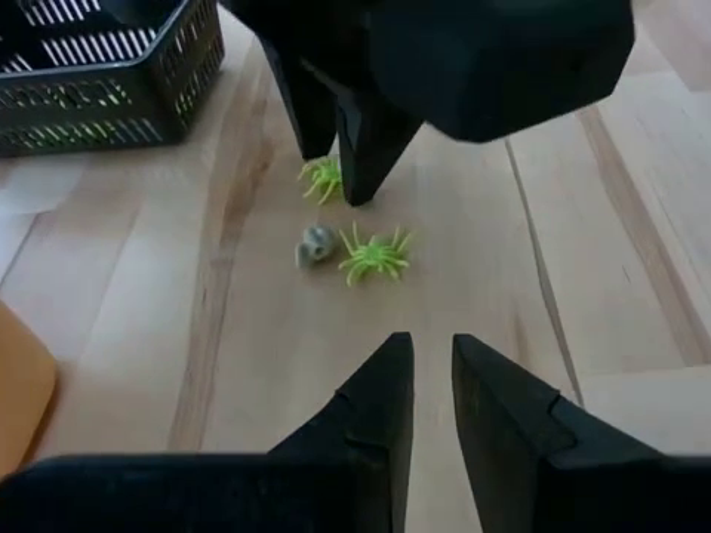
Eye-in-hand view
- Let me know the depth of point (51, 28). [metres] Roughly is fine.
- 0.31 m
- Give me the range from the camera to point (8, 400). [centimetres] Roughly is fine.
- 15 cm
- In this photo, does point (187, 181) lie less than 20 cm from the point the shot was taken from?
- no
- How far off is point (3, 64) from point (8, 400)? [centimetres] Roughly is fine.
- 25 cm
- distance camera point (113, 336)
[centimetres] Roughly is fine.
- 19 cm
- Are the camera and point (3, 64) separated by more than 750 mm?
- no
